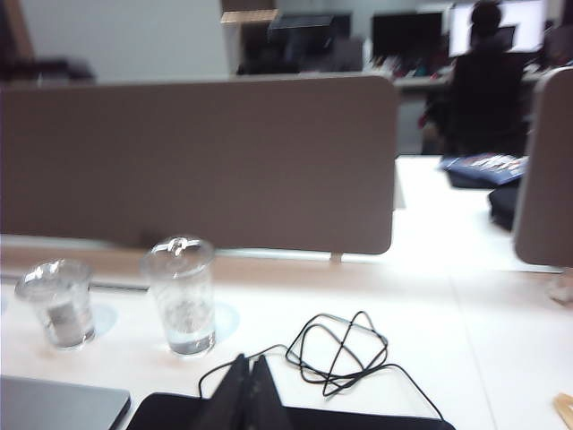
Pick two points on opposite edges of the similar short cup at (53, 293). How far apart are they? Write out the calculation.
Physical span: about 12.0 cm
Opposite edges: (52, 262), (57, 347)
Span in the image = sqrt((57 - 52)^2 + (347 - 262)^2) = 85 px
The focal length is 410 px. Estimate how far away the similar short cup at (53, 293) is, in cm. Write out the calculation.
Depth = focal length * physical span / span in the image = 410 * 12.0 / 85 = 57.9 cm
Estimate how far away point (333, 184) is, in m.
0.69
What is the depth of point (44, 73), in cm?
123.7
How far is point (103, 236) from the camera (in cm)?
84.2
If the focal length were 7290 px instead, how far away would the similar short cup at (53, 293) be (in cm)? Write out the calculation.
Depth = focal length * physical span / span in the image = 7290 * 12.0 / 85 = 1029.2 cm
